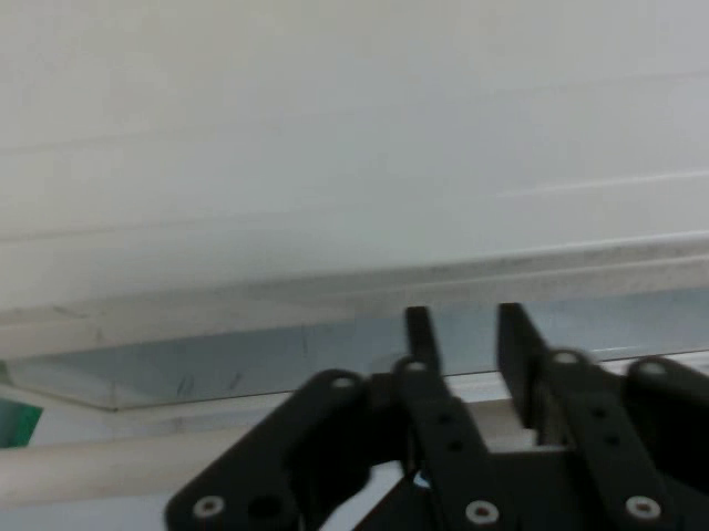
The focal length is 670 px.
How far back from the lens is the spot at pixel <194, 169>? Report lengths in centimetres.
Estimated at 19.4 cm.
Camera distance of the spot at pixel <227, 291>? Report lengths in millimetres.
202 mm.
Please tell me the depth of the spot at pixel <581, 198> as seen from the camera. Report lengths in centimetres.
Depth: 19.5 cm.
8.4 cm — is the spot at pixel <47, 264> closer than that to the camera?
no
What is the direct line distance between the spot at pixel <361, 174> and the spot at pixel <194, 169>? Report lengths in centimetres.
Around 4.8 cm, point to point.
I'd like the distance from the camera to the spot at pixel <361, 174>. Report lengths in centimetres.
Depth: 19.4 cm.
